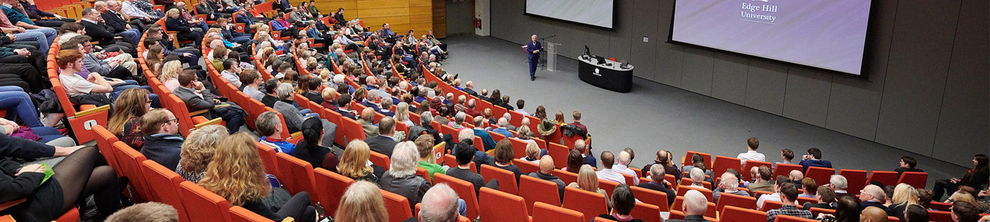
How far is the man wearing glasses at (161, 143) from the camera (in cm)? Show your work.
Endpoints: (165, 109), (165, 167)
Physical size ≈ 33.7 cm
Size in pixels = 167 - 109 = 58 px
Focal length ≈ 540 px
Distance from the camera = focal length × physical size / size in pixels = 540 × 33.7 / 58 = 313.8 cm
